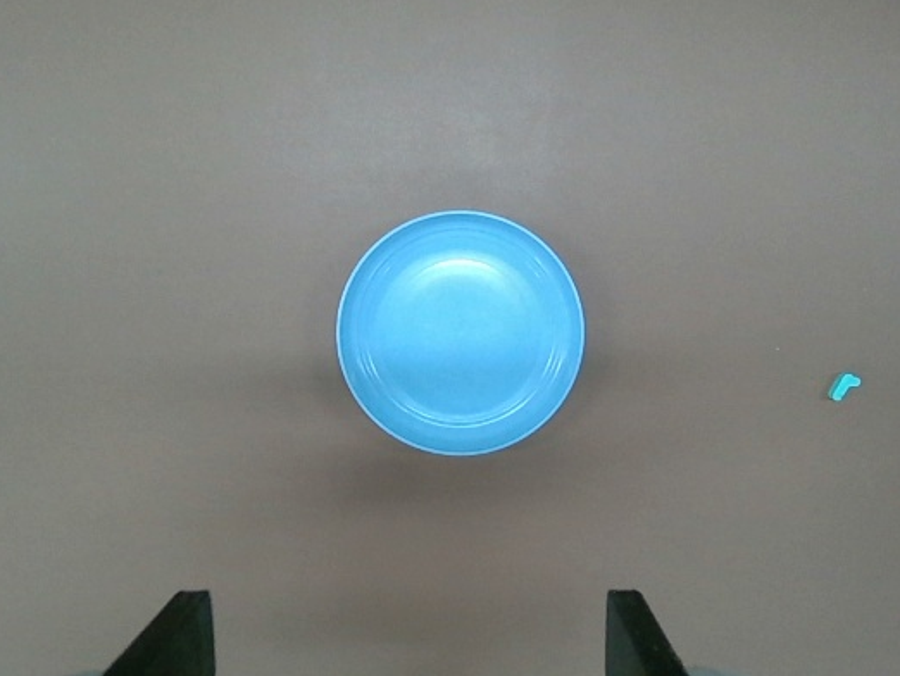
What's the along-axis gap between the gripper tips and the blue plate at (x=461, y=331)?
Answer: About 39.4 centimetres.
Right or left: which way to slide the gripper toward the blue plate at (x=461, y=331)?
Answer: I'm going with right.
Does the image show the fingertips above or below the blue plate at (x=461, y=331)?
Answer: In the image, the fingertips are below the blue plate at (x=461, y=331).
